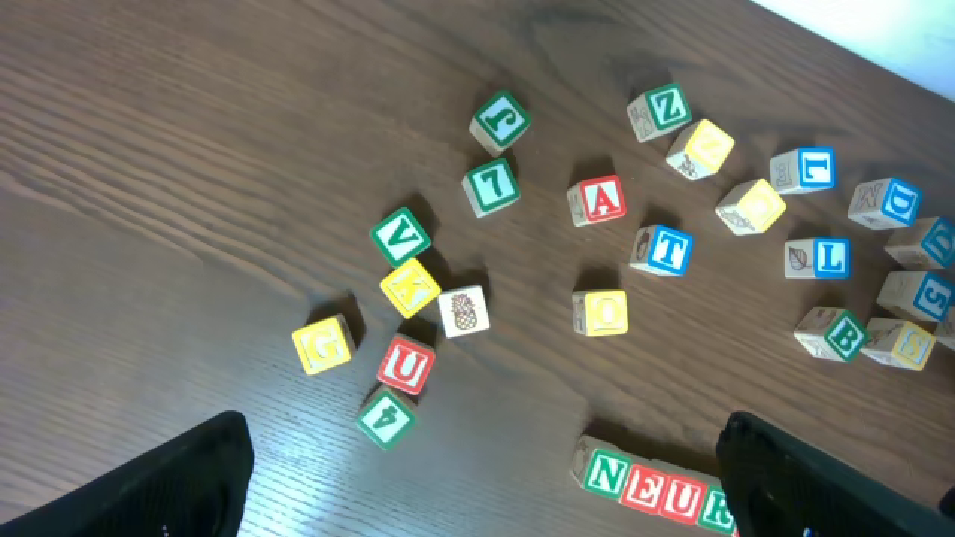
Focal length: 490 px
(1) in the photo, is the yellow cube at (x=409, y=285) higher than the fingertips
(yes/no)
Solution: Yes
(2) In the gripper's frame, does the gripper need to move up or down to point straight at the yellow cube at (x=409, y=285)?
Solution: Down
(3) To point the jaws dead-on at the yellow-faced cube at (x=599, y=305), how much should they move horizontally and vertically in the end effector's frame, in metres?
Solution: Right 0.08 m, down 0.10 m
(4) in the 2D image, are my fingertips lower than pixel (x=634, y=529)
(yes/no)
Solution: No
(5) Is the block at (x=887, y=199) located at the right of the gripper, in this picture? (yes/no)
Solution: Yes
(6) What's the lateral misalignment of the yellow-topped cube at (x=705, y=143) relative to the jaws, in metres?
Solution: Right 0.16 m
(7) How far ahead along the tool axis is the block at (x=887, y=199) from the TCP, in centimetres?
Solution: ~28 cm
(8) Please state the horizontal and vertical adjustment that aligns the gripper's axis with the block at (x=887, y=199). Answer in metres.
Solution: Right 0.31 m, down 0.04 m
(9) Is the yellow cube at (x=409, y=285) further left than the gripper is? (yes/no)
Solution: Yes
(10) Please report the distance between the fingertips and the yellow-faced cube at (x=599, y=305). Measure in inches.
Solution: ~10 in
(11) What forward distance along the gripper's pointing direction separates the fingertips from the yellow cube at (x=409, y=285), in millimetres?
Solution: ~212 mm
